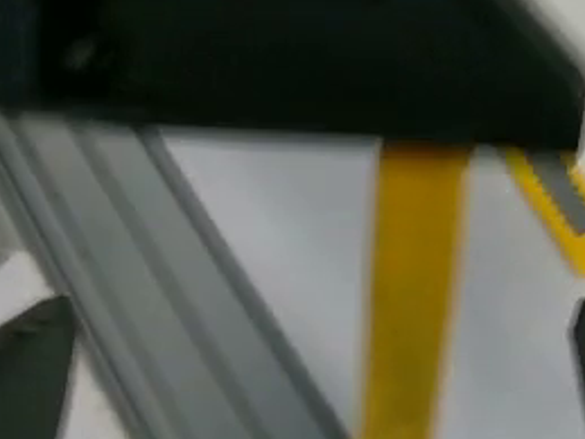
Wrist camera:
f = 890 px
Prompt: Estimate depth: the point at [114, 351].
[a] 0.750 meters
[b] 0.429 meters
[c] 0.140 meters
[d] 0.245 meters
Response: b

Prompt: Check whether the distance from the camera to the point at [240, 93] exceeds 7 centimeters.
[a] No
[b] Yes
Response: b

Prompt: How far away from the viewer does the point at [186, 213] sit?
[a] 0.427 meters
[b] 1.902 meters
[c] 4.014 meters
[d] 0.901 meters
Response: a

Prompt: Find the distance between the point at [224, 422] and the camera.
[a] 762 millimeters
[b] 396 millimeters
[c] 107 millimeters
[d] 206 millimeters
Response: b

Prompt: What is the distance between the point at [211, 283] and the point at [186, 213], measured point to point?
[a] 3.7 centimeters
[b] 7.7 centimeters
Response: a

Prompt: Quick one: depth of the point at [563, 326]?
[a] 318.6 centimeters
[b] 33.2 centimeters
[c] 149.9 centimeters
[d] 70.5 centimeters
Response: b

